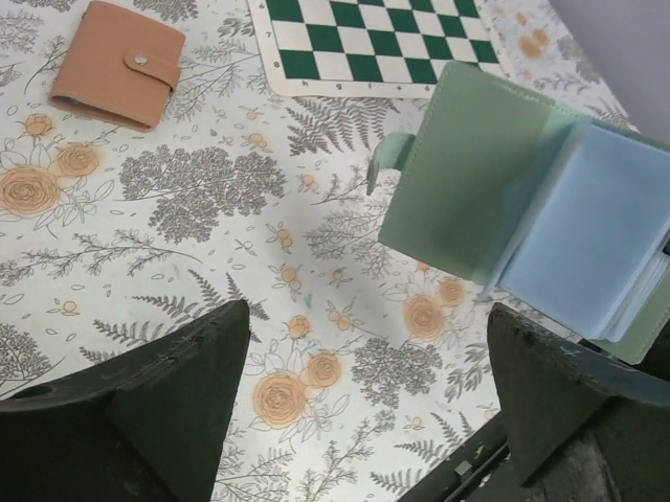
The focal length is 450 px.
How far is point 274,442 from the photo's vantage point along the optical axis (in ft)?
1.08

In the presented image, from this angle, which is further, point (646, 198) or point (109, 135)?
point (109, 135)

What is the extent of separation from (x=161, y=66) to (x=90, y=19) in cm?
6.6

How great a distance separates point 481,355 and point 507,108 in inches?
10.34

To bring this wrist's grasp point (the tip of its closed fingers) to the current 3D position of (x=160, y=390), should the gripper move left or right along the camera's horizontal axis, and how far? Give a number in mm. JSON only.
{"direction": "left", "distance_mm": 44}

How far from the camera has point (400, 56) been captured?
1.686 ft

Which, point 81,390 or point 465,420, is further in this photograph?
point 465,420

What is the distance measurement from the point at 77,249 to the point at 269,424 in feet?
0.61

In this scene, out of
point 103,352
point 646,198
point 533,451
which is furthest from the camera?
point 103,352

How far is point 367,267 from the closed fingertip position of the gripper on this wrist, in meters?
0.26

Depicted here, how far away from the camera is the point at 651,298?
20.5cm

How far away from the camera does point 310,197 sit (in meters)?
0.41

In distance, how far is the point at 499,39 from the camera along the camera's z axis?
591mm

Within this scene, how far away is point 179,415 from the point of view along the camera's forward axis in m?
0.10

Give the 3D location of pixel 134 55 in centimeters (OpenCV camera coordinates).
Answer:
(-16.5, -16.2, 38.6)

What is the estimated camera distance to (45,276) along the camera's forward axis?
1.061ft

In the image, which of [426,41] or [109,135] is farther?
[426,41]

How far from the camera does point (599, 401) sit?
72 mm

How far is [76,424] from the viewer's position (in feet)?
0.22

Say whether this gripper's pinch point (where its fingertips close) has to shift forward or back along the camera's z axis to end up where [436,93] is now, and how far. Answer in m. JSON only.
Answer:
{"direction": "forward", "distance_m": 0.068}

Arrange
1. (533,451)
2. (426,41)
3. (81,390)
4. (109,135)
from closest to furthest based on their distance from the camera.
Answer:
(81,390) < (533,451) < (109,135) < (426,41)

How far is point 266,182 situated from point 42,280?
0.18 meters

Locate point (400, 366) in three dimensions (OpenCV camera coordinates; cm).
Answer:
(5.7, 9.9, 38.0)

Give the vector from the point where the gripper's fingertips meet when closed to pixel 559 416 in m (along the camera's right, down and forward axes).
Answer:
(0.036, 0.014, -0.061)

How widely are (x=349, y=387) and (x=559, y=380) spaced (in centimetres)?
28.7

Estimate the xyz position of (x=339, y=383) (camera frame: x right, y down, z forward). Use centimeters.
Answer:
(0.5, 10.6, 35.9)

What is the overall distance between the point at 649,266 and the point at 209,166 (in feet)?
1.08
